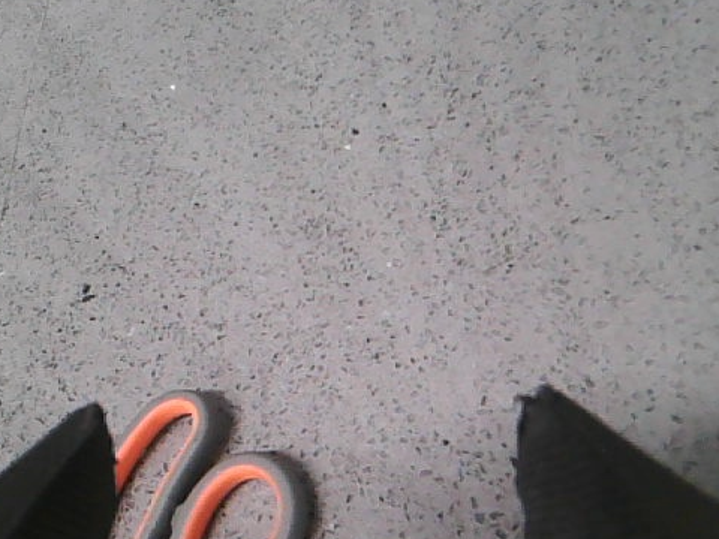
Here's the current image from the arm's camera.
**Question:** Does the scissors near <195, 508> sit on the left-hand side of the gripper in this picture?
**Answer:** yes

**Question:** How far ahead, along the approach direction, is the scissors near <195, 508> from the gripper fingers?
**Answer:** 9.5 centimeters from the fingertips.

